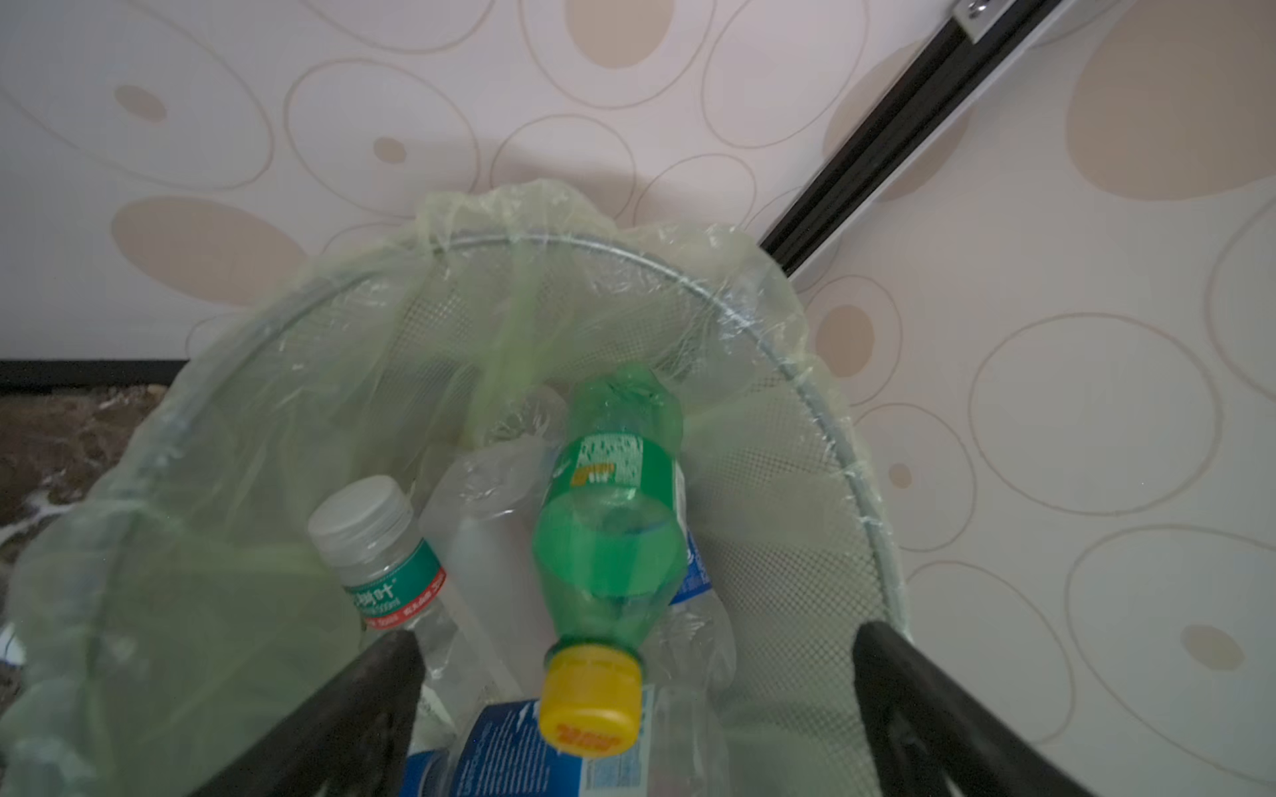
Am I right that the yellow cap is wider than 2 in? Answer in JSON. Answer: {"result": false}
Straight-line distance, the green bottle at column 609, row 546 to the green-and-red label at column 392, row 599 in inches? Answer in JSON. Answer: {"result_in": 4.7}
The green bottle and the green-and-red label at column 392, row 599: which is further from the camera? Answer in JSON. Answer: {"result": "green-and-red label"}
